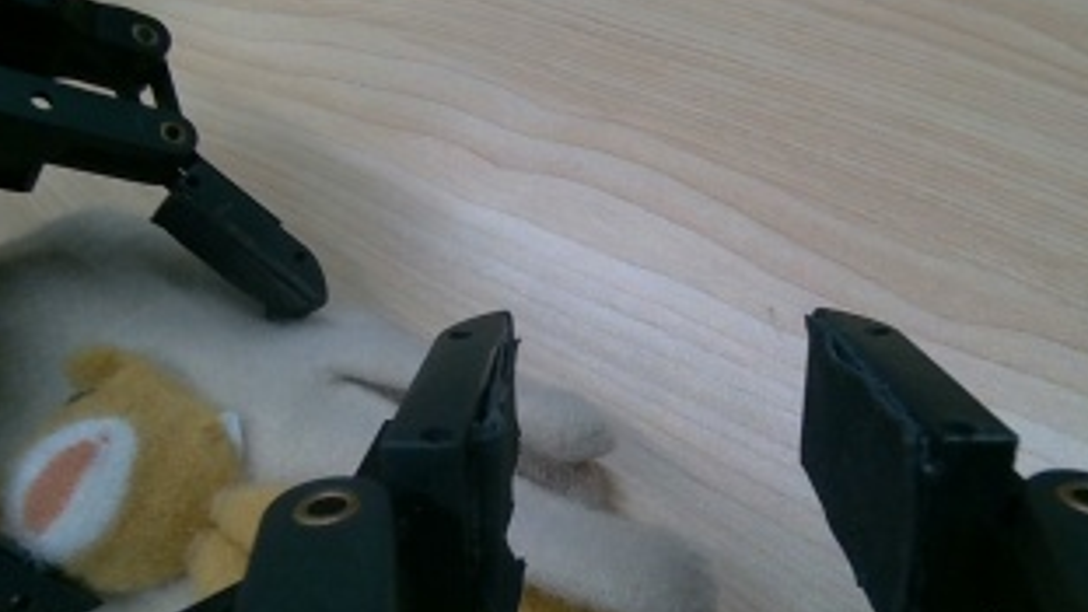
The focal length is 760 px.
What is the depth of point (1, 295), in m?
0.171
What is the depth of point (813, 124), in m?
0.226
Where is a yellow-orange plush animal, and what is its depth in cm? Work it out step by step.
Position in the image: (99, 498)
Edges: (61, 565), (173, 380)
Span in pixels = √((173 - 61)² + (565 - 380)²) = 216 px
Real span ≈ 3.7 cm
Depth = focal length · real span / span in pixels = 760 · 3.7 / 216 = 13.0 cm
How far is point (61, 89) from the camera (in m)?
0.145
